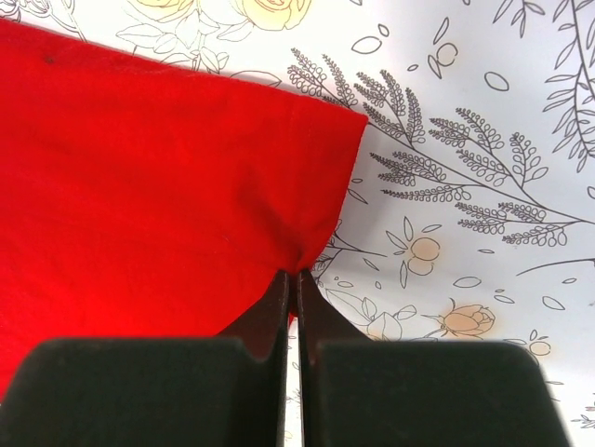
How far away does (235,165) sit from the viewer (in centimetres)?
14.0

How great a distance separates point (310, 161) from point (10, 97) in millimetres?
133

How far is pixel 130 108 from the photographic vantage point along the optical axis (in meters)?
0.141

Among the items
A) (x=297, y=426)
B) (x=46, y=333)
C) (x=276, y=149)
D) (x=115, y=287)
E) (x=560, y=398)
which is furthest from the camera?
(x=46, y=333)

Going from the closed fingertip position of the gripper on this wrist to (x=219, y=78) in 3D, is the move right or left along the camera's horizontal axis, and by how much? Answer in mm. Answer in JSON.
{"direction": "left", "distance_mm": 26}

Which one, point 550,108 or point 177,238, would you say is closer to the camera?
point 550,108

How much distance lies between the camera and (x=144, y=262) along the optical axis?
7.28 inches

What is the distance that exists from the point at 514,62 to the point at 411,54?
0.094ft

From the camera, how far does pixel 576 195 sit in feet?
0.375

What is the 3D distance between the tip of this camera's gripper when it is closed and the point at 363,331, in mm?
48

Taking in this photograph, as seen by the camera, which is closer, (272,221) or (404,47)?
(404,47)

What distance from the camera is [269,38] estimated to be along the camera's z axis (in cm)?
11.8

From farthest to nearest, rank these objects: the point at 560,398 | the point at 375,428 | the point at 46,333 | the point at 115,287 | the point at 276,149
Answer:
the point at 46,333, the point at 115,287, the point at 560,398, the point at 276,149, the point at 375,428

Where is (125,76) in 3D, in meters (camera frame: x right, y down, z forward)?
(-0.064, -0.056, 0.135)

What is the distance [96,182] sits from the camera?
16.5cm

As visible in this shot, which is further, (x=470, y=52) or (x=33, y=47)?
(x=33, y=47)

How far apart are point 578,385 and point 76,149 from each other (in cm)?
23.5

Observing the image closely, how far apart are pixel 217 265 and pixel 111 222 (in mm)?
56

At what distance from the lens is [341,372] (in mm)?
32

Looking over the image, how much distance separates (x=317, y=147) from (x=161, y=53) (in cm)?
6.6

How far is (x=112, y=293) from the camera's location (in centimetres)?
20.6

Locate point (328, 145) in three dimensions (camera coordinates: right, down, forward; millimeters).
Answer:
(11, -28, 126)

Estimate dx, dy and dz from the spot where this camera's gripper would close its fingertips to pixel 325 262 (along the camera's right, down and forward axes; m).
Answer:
(0.013, -0.004, 0.006)

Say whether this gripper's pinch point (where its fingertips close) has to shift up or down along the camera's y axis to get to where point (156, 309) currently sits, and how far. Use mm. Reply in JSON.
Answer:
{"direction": "down", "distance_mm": 26}

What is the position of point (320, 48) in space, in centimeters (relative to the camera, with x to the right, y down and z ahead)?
(0.7, -5.7, 11.5)

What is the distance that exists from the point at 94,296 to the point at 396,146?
0.190 m

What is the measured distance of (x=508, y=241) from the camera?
0.128 m
